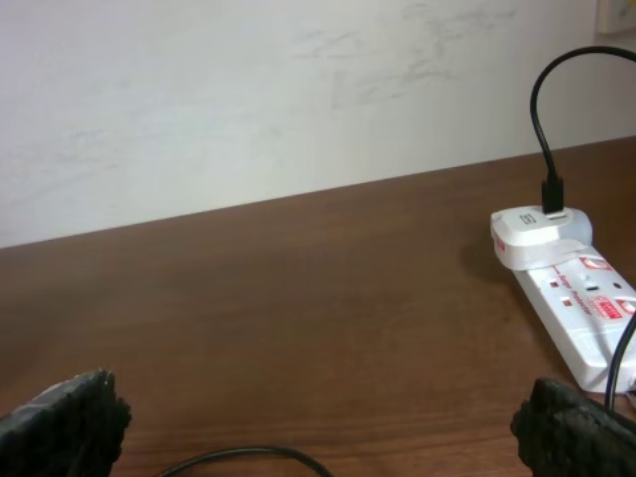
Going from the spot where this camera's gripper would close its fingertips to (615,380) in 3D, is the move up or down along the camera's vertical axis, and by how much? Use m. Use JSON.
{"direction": "down", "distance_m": 0.049}

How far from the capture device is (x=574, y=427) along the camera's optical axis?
7.6 cm

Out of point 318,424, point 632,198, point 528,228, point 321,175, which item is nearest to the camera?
point 318,424

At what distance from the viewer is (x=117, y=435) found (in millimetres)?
96

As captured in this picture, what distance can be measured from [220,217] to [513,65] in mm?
443

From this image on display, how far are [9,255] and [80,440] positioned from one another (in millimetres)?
730

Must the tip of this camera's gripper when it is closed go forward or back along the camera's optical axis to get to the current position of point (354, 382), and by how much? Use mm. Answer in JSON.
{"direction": "forward", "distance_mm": 219}

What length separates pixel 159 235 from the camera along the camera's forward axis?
2.027 feet

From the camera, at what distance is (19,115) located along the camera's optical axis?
1.955 ft

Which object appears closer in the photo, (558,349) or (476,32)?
(558,349)

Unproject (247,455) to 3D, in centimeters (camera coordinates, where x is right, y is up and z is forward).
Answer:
(-4.6, -14.1, 28.0)

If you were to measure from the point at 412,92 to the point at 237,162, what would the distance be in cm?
26.0

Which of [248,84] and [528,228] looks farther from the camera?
[248,84]

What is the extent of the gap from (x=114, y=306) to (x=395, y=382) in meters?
0.327

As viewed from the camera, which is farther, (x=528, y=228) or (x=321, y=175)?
(x=321, y=175)

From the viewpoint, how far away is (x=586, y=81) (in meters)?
0.550

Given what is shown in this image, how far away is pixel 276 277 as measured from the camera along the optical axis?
18.00 inches

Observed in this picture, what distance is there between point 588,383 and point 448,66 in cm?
42.2

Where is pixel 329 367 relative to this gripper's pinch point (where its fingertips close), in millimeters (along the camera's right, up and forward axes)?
(8, -65, 236)

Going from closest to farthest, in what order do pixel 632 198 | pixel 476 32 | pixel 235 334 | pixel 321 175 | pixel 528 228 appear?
pixel 528 228
pixel 235 334
pixel 632 198
pixel 476 32
pixel 321 175

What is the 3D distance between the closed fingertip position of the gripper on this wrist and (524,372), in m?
0.246

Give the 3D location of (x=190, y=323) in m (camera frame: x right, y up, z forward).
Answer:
(-0.123, -0.083, 0.418)

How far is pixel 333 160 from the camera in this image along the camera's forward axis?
614mm

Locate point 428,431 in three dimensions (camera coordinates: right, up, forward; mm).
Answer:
(70, -121, 268)

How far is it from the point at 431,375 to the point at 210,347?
0.191m

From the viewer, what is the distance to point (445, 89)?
0.561 m

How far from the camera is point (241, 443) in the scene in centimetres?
28.9
